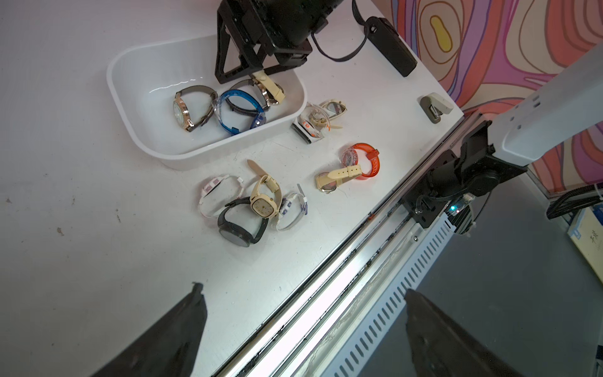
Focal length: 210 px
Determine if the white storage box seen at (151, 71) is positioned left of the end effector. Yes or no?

yes

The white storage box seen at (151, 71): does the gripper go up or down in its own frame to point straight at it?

For pointing at the white storage box seen at (151, 71), the required vertical shift in the end effector's frame is up.

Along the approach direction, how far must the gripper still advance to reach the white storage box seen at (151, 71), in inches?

About 11.0 in.

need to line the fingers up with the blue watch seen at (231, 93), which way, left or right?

Hmm, left.

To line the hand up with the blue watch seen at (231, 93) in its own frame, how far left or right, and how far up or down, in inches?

To center the blue watch seen at (231, 93) on the tool axis, the gripper moves 4.4 in left and 2.3 in up.

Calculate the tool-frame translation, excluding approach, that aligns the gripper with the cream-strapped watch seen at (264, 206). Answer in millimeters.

It's 51 mm left and 67 mm down in the gripper's frame.

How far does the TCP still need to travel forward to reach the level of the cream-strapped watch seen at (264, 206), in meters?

Roughly 0.185 m.

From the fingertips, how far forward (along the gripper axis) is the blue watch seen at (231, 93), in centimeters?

I'd say 30.0 cm.

